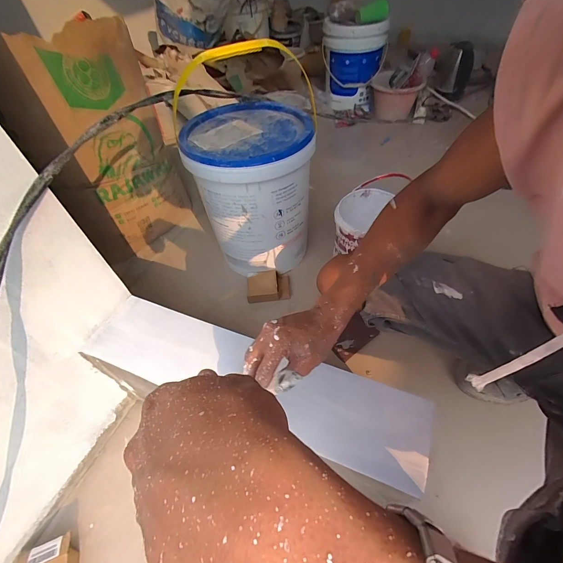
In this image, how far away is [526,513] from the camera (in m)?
0.219

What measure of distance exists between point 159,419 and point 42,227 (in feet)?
1.376

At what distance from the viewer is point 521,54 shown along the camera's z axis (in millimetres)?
205

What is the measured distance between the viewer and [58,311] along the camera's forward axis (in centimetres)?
47.8

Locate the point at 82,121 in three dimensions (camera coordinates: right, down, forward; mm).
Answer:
(-477, -382, 737)

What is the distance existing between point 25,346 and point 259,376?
0.365 m

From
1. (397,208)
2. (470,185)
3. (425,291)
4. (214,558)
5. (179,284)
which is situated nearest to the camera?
(214,558)

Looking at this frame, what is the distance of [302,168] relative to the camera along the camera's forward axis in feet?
2.184

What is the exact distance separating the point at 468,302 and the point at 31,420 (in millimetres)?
710

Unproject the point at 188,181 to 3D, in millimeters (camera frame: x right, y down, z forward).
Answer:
(-340, -363, 1104)

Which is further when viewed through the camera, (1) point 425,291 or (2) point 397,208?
(1) point 425,291

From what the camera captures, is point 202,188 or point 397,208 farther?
point 202,188

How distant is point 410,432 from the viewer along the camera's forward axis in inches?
15.91

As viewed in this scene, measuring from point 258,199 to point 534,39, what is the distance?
0.512m

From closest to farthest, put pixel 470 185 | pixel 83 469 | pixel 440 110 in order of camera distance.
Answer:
pixel 470 185
pixel 83 469
pixel 440 110

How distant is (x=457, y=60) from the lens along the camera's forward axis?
1572mm

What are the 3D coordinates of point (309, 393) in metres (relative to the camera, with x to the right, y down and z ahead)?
(0.044, 0.173, 0.449)

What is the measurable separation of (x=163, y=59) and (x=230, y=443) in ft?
5.968

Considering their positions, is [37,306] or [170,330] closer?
[37,306]

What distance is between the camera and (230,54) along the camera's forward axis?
519mm

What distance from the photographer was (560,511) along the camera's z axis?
0.210m

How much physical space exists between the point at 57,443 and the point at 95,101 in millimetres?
737

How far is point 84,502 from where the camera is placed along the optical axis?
1.896 ft
